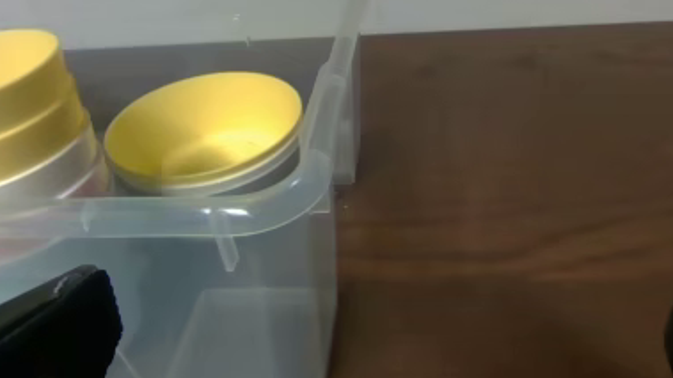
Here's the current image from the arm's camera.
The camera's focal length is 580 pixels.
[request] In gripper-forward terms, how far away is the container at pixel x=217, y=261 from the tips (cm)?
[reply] 8.2 cm
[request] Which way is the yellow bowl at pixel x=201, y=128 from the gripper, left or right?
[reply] left
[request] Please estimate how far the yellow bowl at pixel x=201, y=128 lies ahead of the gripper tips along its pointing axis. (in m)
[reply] 0.284 m
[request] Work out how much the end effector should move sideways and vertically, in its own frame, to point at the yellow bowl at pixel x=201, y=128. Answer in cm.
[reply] left 12.8 cm and down 10.5 cm
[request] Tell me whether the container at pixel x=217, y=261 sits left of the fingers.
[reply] yes
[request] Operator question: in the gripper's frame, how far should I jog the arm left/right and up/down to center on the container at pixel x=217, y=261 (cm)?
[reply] left 5.6 cm and down 5.5 cm
